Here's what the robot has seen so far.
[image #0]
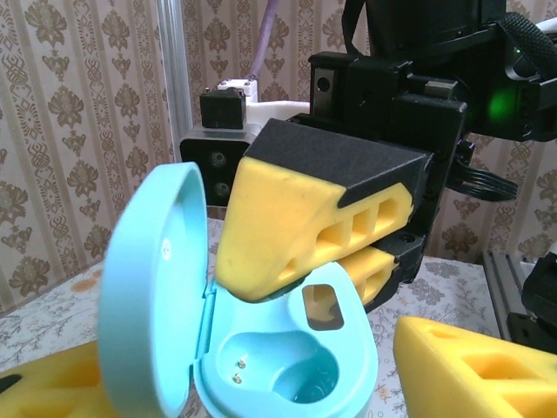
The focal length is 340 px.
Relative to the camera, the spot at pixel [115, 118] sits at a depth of 70.8 cm.
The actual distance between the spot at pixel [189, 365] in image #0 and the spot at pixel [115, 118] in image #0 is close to 75.1 cm.
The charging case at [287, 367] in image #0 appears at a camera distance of 7.5 cm.
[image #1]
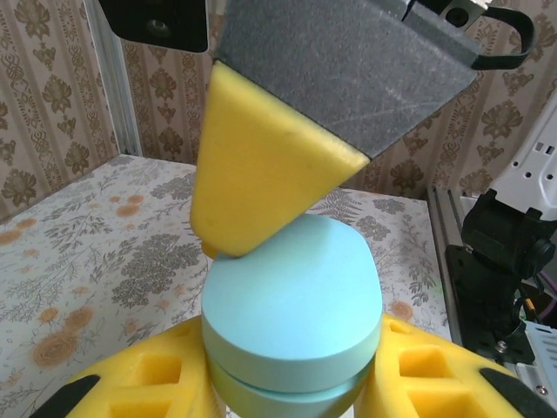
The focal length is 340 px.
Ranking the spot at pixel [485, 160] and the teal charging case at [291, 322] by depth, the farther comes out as the spot at pixel [485, 160].
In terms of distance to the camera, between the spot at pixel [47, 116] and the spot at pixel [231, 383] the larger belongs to the spot at pixel [47, 116].
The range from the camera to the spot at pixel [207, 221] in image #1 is 7.6 cm.
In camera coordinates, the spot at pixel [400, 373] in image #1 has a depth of 7.2 cm.
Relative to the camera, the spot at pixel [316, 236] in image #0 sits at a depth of 9.0 cm.
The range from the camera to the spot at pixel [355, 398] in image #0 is 6.3 cm.
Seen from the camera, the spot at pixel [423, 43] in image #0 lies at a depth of 16.8 cm.
